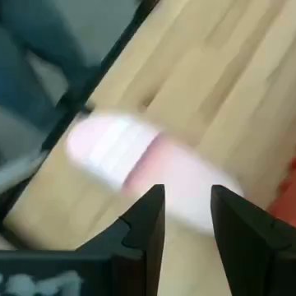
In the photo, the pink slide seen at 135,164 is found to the left of the gripper.
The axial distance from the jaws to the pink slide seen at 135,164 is 7.8 in.
